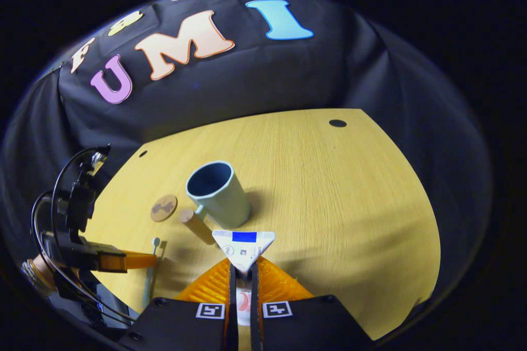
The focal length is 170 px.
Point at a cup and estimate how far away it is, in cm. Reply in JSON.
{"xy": [215, 204], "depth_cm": 22.9}
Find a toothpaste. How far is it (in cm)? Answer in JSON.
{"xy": [242, 245], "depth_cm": 12.9}
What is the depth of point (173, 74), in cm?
43.4
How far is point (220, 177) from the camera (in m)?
0.279
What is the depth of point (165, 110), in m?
0.582
